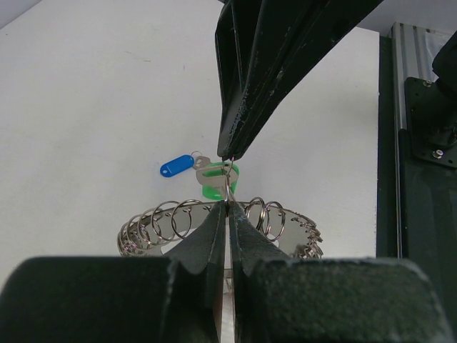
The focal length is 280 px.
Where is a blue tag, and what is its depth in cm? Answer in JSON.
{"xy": [184, 162], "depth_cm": 38.5}
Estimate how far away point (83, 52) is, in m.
0.50
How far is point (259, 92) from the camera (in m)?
0.13
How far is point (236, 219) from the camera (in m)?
0.11
